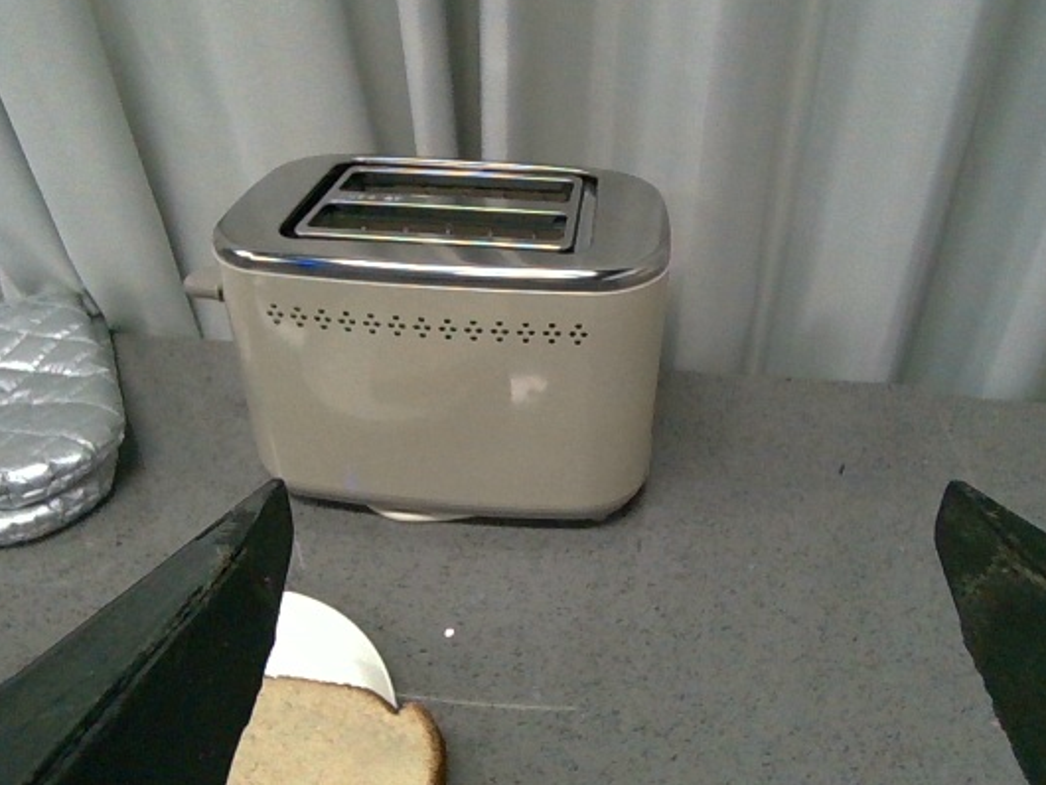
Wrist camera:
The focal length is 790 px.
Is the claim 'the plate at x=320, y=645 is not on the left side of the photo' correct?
No.

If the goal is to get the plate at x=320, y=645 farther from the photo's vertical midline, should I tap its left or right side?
Right.

